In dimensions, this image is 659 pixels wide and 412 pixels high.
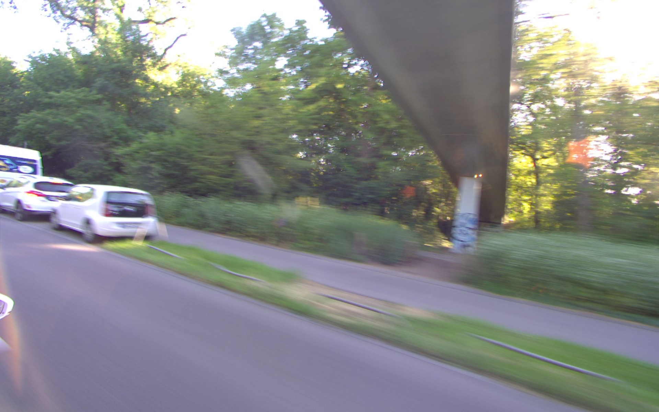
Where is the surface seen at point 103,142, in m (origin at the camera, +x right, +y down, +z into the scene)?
(-12.83, -3.97, 19.14)

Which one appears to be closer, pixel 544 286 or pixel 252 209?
pixel 544 286

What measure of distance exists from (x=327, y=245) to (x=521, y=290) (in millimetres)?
5390

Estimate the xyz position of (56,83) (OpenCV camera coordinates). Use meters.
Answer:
(-16.13, -7.43, 19.91)

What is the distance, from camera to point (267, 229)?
38.4 ft

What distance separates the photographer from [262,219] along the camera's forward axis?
11.7 meters

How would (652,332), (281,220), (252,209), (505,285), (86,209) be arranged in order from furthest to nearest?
(252,209)
(281,220)
(86,209)
(505,285)
(652,332)

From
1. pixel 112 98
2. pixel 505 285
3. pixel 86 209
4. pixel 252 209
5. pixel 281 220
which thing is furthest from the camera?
pixel 112 98

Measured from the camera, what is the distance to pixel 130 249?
8.18 metres

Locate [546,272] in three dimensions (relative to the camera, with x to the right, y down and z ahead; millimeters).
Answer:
(4946, 1262, 7784)

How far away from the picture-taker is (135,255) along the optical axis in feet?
25.1

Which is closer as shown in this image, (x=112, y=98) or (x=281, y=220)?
(x=281, y=220)

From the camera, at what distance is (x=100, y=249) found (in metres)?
8.22

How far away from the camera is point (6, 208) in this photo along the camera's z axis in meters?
11.9

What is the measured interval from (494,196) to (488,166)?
10453 millimetres

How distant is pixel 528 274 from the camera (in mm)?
8053

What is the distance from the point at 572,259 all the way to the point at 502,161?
12.4 meters

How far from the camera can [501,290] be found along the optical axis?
7.97 m

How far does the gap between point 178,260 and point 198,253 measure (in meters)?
1.63

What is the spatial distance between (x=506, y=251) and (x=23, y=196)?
14.6 metres

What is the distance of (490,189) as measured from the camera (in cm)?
2493

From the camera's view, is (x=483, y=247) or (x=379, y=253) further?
(x=379, y=253)

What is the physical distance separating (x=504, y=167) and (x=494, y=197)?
9.89 metres
